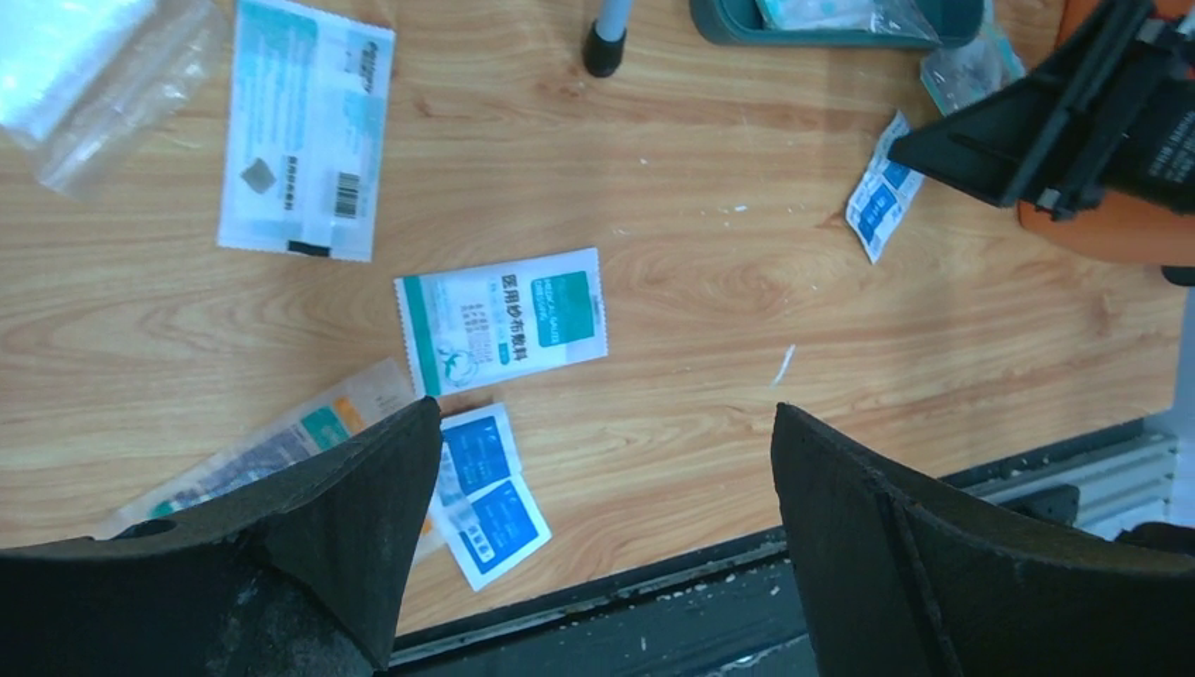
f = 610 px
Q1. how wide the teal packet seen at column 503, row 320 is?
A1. ~5.8 centimetres.

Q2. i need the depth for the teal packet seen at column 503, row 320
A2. ~30.5 centimetres.

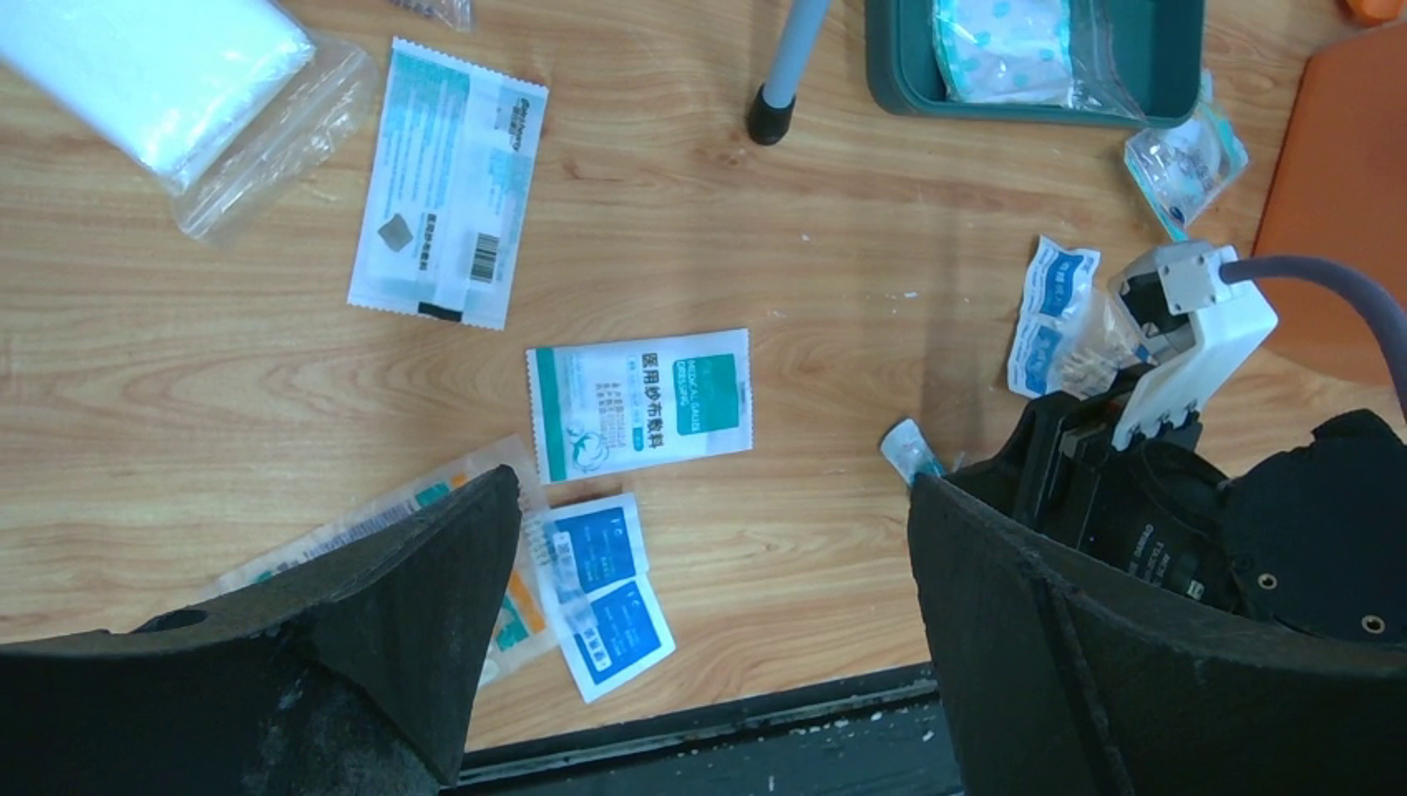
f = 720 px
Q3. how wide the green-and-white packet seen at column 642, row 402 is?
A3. ~5.7 centimetres.

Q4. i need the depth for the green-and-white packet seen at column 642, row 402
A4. ~32.7 centimetres.

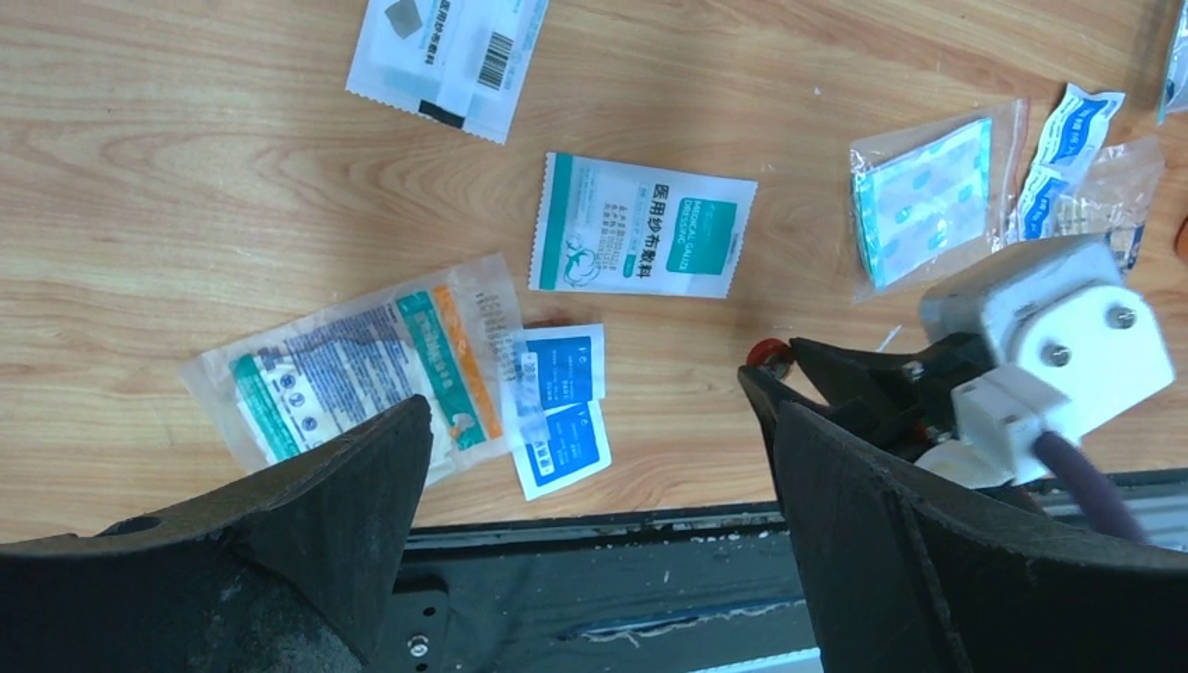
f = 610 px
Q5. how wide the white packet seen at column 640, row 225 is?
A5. ~5.8 centimetres.

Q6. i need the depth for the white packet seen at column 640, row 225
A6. ~27.4 centimetres.

